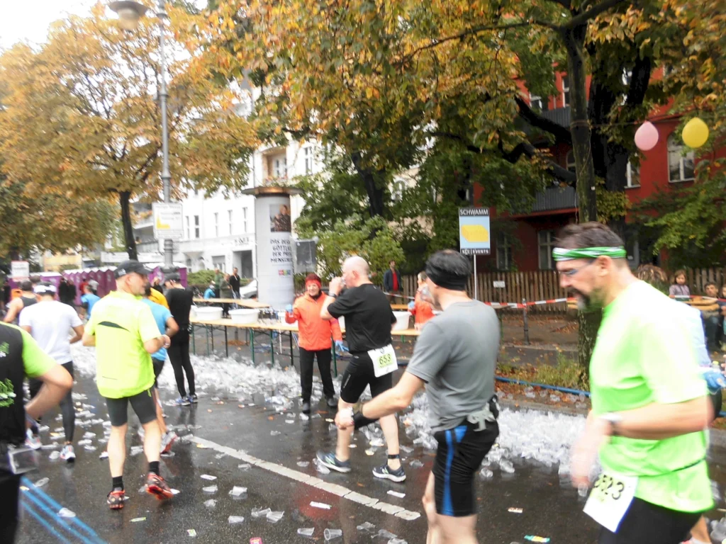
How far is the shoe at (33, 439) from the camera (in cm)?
548.0
